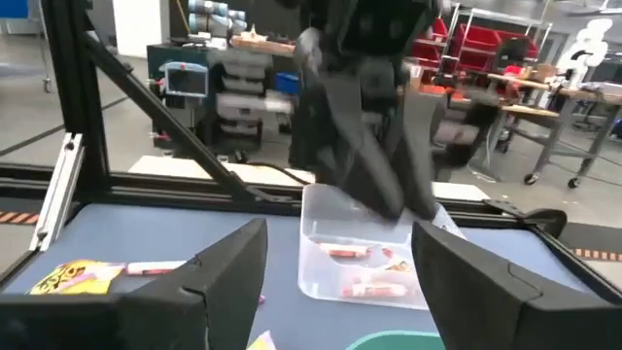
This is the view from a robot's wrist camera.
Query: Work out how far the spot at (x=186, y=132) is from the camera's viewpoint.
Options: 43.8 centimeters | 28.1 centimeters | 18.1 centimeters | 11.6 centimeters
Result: 43.8 centimeters
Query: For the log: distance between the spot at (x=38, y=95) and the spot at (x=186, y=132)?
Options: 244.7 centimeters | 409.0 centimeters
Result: 409.0 centimeters
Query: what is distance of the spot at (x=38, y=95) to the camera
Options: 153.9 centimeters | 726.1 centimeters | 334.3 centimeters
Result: 334.3 centimeters
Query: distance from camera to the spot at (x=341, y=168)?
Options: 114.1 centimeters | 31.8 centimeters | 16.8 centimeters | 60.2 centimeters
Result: 16.8 centimeters
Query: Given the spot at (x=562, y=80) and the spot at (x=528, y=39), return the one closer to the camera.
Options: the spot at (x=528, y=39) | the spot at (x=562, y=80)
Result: the spot at (x=562, y=80)
